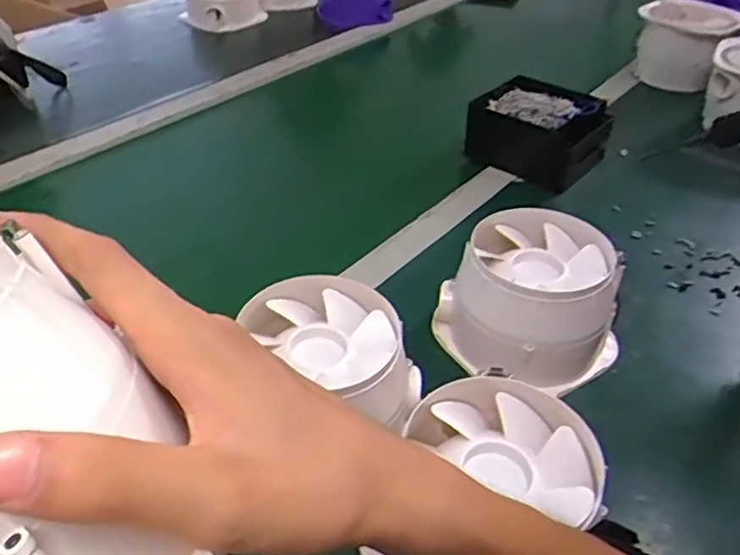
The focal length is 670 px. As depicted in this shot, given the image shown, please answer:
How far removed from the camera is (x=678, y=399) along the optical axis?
542 millimetres

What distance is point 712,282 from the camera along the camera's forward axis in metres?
0.645

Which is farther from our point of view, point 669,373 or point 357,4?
point 357,4

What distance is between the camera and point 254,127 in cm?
100.4

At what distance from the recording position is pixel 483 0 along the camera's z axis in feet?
4.304

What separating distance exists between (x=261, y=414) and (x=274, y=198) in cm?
81.0

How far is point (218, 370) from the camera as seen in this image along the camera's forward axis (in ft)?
0.661

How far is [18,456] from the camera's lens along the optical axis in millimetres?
148

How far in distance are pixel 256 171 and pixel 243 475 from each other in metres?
0.836

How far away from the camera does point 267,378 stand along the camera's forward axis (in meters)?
0.209

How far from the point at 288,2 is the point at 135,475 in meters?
1.199

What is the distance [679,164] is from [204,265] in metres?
0.627

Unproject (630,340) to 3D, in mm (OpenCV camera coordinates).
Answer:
(225, 54, 577)

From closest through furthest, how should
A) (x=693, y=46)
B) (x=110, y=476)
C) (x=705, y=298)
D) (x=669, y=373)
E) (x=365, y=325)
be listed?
(x=110, y=476) → (x=365, y=325) → (x=669, y=373) → (x=705, y=298) → (x=693, y=46)

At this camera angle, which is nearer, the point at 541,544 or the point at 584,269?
the point at 541,544

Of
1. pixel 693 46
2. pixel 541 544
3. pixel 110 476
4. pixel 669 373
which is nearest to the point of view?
pixel 110 476

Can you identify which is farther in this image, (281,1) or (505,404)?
(281,1)

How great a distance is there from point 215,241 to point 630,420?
0.619m

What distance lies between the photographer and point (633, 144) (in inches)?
31.23

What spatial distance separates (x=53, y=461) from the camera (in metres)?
0.150

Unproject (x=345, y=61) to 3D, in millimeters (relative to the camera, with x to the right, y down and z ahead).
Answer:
(-50, -445, 1376)

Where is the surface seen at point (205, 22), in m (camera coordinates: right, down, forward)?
(-0.286, -0.443, 1.160)

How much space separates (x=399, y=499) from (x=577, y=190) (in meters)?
0.596
